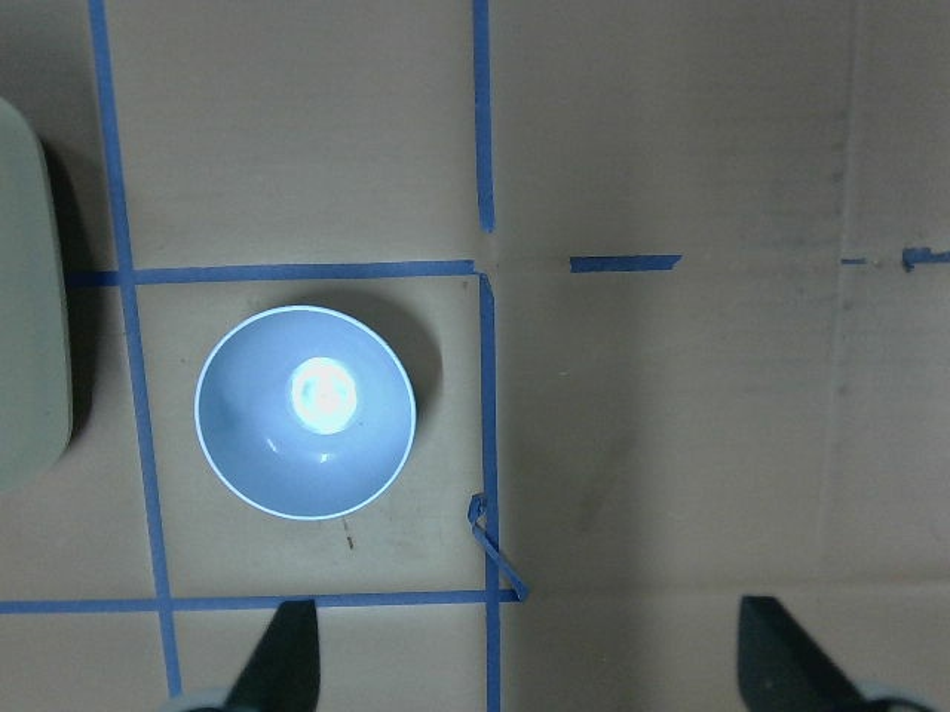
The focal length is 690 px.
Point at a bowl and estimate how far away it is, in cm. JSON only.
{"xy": [305, 401], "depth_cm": 47.4}
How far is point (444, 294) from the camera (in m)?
0.463
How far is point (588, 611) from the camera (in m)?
0.506
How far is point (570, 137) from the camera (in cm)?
44.4
